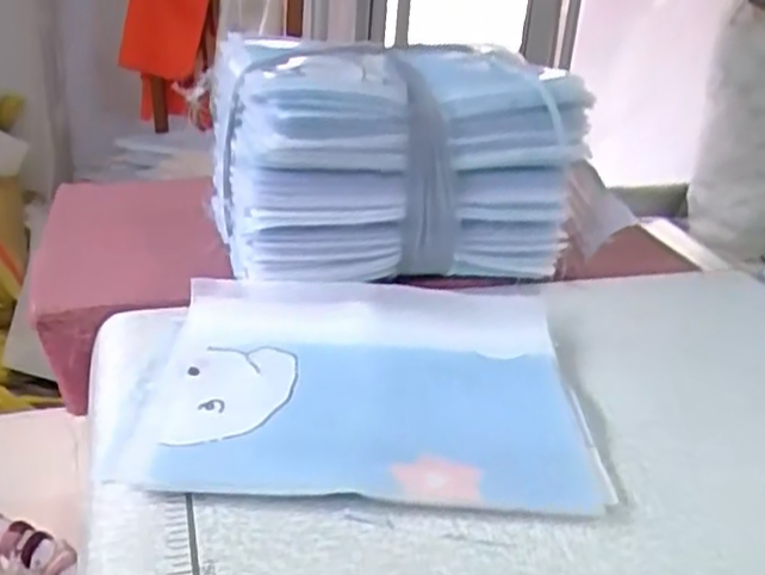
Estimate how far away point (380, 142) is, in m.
0.535
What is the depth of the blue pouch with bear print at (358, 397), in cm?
46.4
